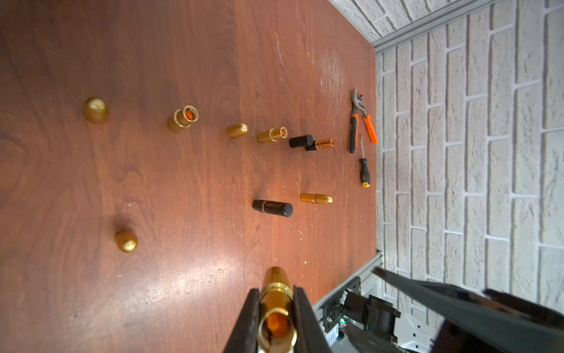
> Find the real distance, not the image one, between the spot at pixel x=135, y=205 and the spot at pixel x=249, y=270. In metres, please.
Approximately 0.202 m.
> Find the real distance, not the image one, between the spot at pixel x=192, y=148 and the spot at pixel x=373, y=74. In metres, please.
Approximately 0.696 m.
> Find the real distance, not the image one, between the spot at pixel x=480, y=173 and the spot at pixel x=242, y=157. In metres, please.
Approximately 0.690 m.
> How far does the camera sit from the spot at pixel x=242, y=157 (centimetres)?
The camera is 33.4 cm from the spot at pixel x=242, y=157.
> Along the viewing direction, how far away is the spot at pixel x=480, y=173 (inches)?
22.5 in from the camera.
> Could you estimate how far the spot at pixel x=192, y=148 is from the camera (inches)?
The camera is 10.9 in from the spot at pixel x=192, y=148.
